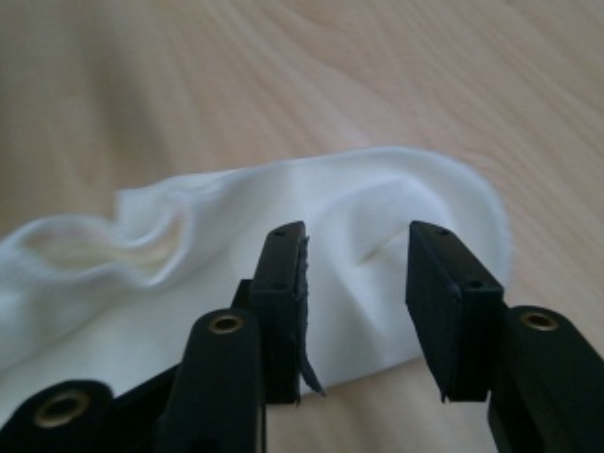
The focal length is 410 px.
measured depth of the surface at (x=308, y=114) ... 0.186 metres
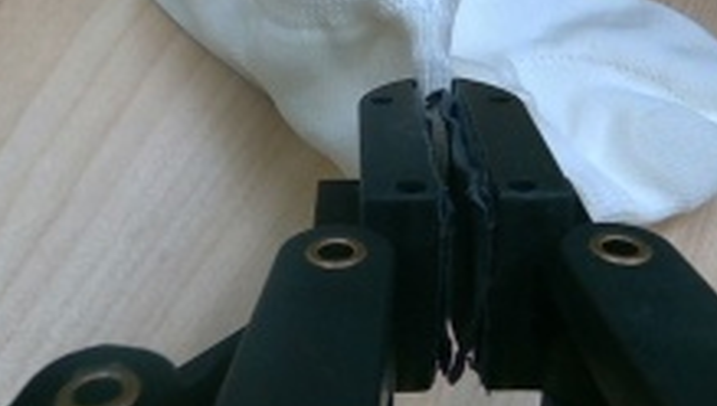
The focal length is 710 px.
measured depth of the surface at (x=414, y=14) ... 0.114 metres
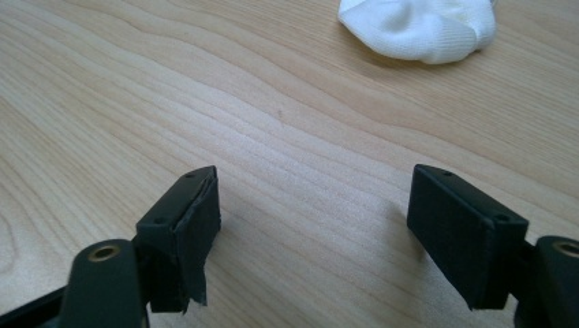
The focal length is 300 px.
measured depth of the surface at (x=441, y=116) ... 0.131 metres
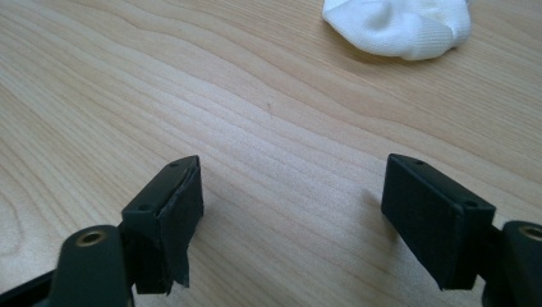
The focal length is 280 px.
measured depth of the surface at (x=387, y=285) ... 0.093 metres
